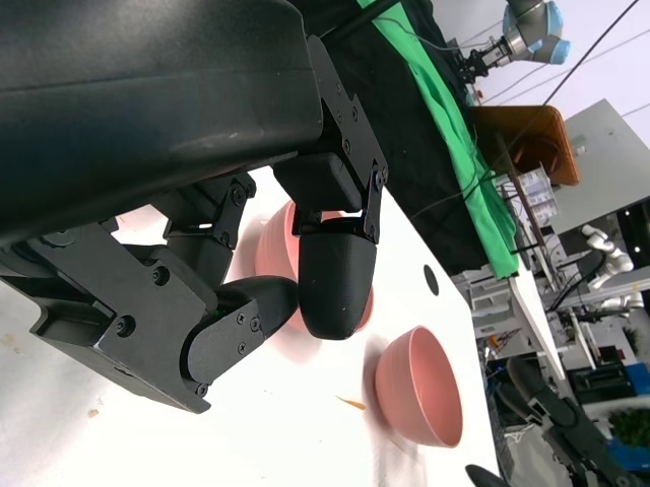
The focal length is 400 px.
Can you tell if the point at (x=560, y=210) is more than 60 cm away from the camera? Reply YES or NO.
YES
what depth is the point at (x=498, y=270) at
108.9 cm
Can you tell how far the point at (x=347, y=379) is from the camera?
37.2 cm
